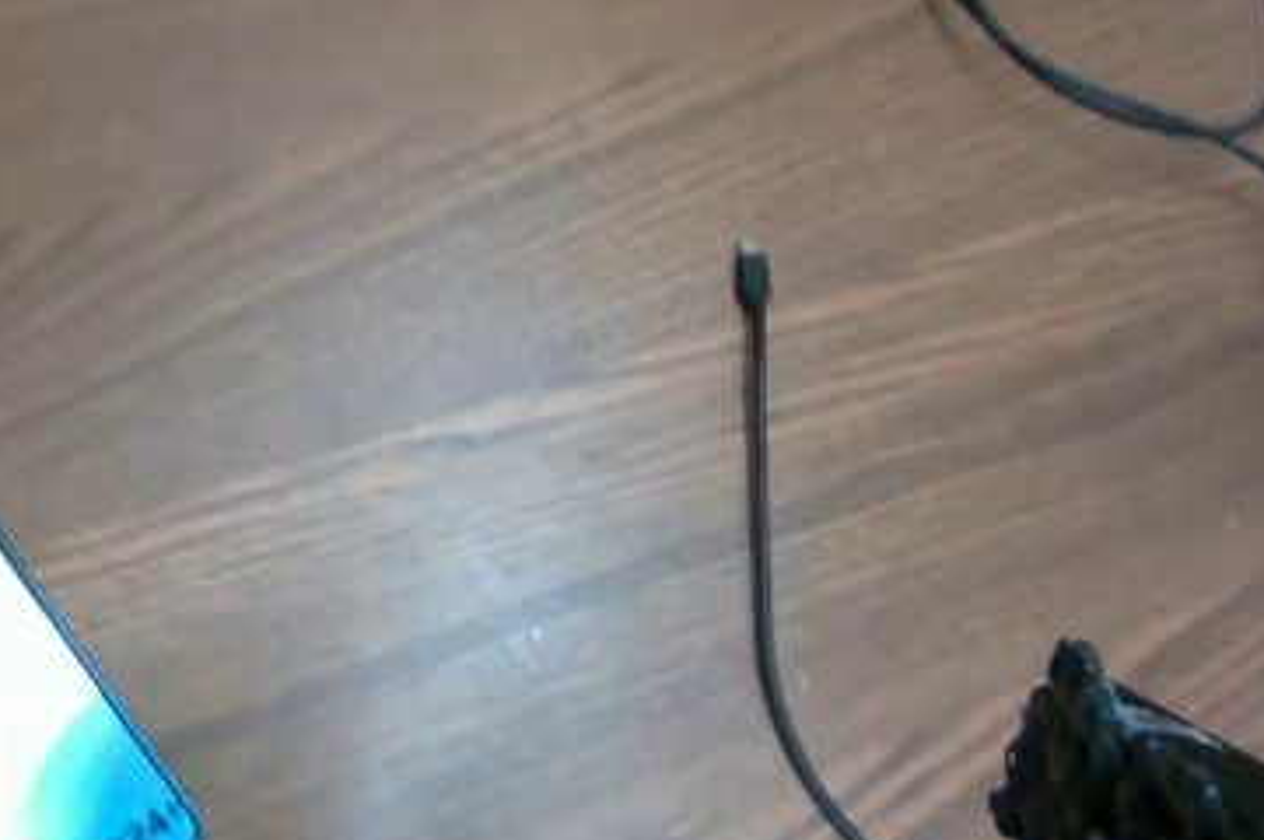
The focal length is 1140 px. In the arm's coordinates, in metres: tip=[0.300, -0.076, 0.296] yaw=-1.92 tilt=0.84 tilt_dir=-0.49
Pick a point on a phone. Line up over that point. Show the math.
Phone: pixel (68, 820)
Going straight down, the gripper lands at: (352, 756)
Offset right in the image ≈ -0.086 m
Offset up in the image ≈ -0.020 m
Image right, in the arm's axes = (cos(yaw), sin(yaw)) = (cos(-1.92), sin(-1.92)) = (-0.342, -0.940)
Image up, in the arm's axes = (-sin(yaw), cos(yaw)) = (0.940, -0.342)
Move = offset right * image right + offset up * image up = -0.086 * (-0.342, -0.940) + (-0.020) * (0.940, -0.342) = (0.011, 0.088) m
Goal = tip + move = (0.300, -0.076) + (0.011, 0.088) = (0.311, 0.012) m
Length of the move = sqrt(0.011^2 + 0.088^2) = 0.089 m
Lined up before moving (within 0.02 m)? 0.089 >= 0.02, so no
